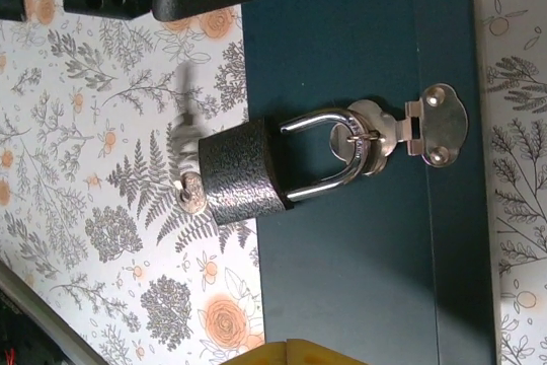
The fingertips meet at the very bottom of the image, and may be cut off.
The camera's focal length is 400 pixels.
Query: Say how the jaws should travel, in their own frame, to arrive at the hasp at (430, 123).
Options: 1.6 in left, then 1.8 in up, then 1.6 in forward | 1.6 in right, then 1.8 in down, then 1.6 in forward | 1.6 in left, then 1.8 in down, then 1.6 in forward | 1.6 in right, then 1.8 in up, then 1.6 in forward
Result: 1.6 in right, then 1.8 in up, then 1.6 in forward
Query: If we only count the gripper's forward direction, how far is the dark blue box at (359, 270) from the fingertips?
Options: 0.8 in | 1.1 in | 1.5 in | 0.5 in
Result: 1.5 in
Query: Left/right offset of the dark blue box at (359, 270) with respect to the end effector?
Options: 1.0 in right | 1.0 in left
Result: 1.0 in right
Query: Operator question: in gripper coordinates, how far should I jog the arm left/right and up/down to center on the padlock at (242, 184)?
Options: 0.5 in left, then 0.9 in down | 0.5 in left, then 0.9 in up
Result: 0.5 in left, then 0.9 in up
